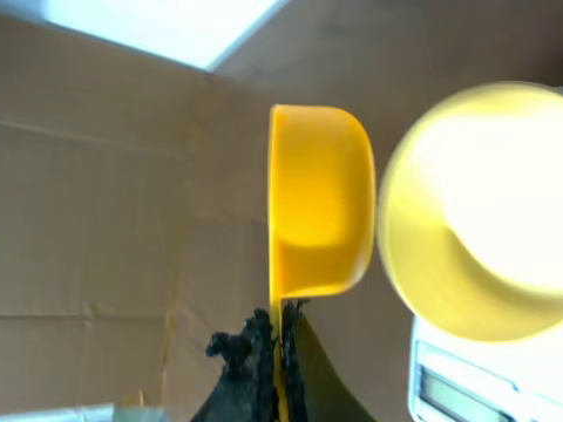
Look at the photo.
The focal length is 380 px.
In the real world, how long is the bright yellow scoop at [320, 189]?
approximately 5.1 centimeters
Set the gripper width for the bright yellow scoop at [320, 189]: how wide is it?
approximately 2.7 centimeters
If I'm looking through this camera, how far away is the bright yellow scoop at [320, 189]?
approximately 9.4 centimeters
